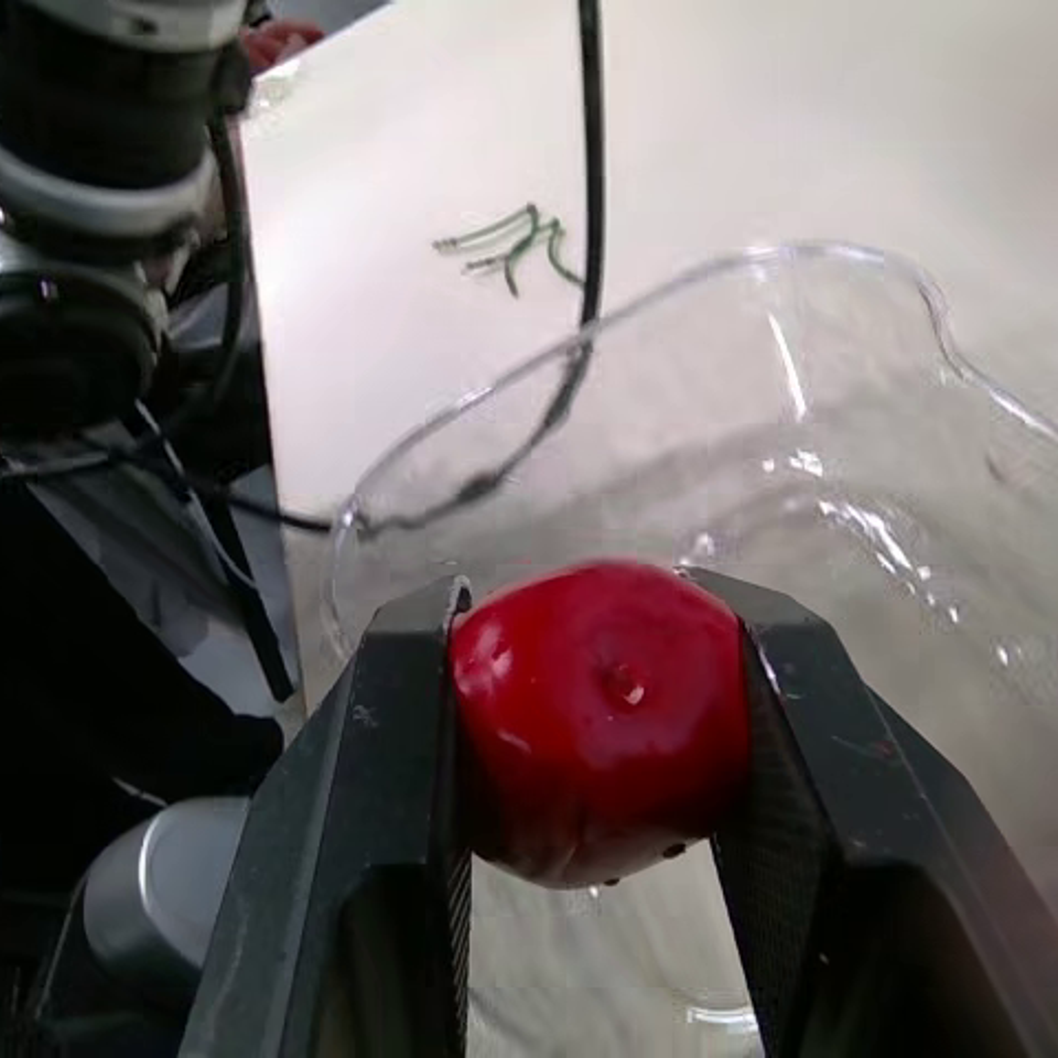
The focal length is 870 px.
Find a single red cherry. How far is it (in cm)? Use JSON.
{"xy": [605, 717], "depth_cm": 7.0}
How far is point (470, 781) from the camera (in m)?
0.072
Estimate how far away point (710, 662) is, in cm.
7.4
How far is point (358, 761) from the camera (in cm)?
6.4
